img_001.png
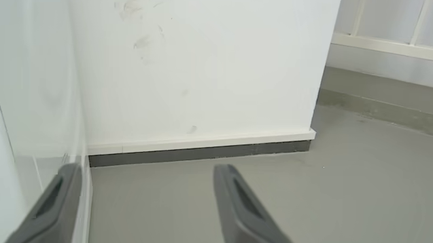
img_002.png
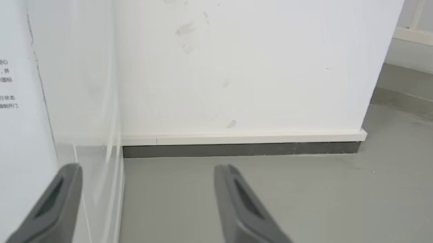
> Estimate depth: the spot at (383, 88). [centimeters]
About 140.9 centimetres.
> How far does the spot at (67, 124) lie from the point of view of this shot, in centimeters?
About 29.3 centimetres.
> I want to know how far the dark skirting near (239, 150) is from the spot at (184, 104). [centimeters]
About 22.1 centimetres.
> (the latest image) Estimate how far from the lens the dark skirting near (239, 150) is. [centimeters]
About 103.1 centimetres.
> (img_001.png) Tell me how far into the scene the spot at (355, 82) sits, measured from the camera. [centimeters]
About 157.2 centimetres.
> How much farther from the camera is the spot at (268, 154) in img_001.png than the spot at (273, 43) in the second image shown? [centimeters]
23.2 centimetres.
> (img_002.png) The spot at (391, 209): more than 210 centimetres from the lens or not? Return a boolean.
False
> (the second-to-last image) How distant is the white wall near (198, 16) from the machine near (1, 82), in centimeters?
About 67.9 centimetres.
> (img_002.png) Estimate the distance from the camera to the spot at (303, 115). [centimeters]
About 101.0 centimetres.
